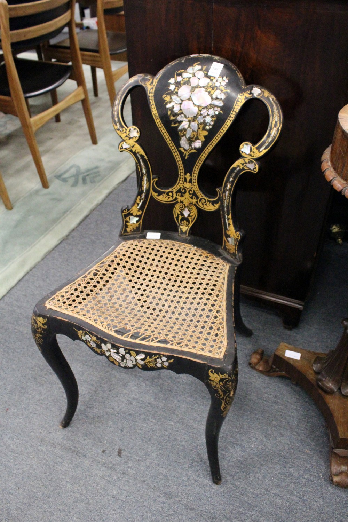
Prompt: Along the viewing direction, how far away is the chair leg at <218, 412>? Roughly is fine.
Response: Approximately 1.6 m.

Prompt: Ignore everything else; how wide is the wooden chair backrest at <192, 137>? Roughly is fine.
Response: I'd estimate 0.4 m.

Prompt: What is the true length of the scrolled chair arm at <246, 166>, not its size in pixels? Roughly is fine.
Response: I'd say 0.4 m.

